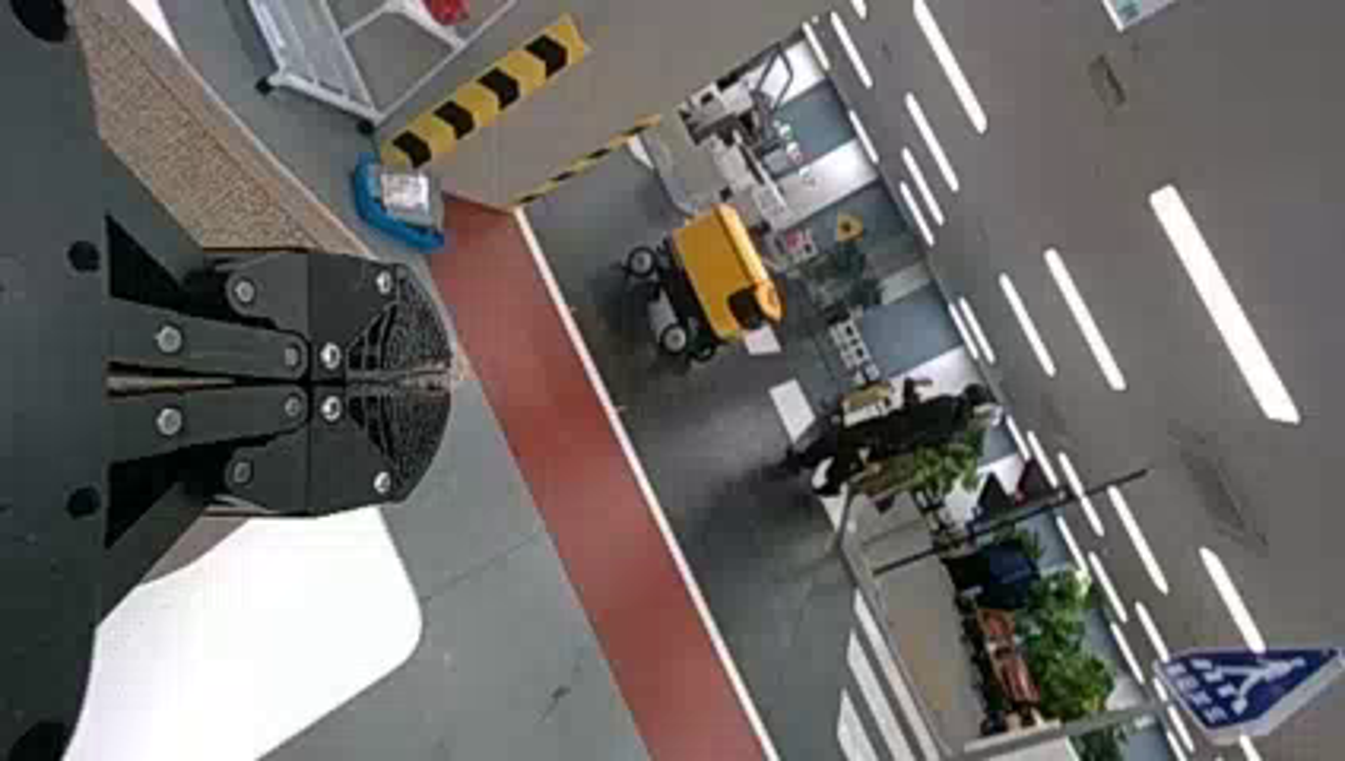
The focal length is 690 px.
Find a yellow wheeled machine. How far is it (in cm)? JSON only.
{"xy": [712, 293], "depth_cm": 407.8}
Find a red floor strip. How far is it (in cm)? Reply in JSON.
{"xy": [693, 721], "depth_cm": 256.0}
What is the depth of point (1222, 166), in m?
2.81
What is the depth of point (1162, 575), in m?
7.42
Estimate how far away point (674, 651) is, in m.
2.67
